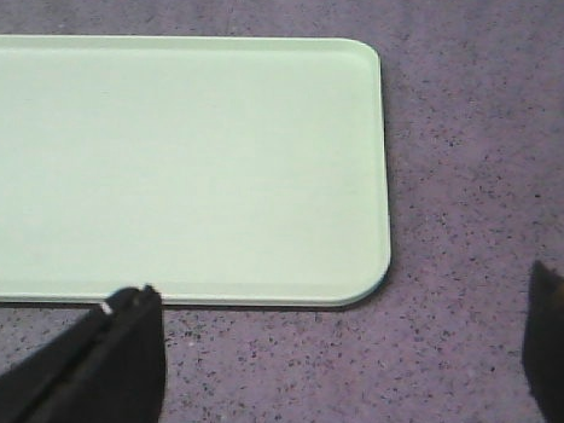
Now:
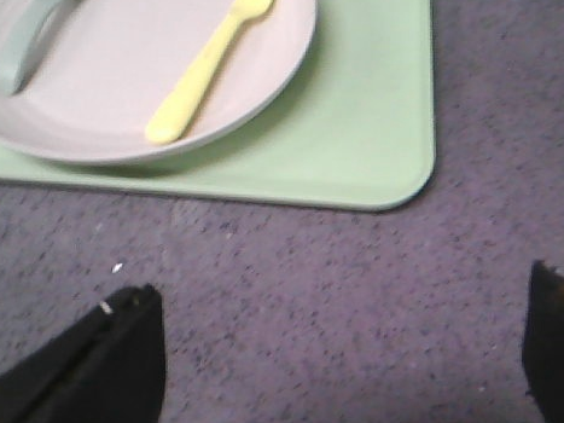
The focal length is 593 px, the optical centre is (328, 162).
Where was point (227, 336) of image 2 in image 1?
out of view
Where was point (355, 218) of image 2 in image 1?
[318, 316]
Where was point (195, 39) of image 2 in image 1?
[165, 161]
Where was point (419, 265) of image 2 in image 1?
[381, 359]
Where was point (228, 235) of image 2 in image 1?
[191, 342]
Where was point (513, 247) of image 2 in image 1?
[472, 336]
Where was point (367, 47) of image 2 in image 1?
[326, 160]
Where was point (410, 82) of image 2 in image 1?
[366, 188]
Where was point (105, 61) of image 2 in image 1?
[79, 185]
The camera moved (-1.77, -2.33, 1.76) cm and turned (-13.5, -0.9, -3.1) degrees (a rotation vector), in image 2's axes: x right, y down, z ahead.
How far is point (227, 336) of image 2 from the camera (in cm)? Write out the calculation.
In image 1: out of view, so can't triangulate
Depth by eye ≈ 28.1 cm
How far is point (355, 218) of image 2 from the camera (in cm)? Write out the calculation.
In image 1: (318, 316)
Lens distortion: small
Without the rotation = (318, 316) rotated by (13.5, 0.9, 3.1) degrees = (323, 173)
Shift in y = 173 - 218 = -45 px
Pixels from centre = 173 - 162 = 11 px
Depth = (focal length · move down - pixels from centre · move ahead) / shift = (593 · (-2.33) - 11 · 1.76) / (-45) = (-1381.69 - 19.36) / (-45) = -1401.05 / (-45) = 31.1 cm
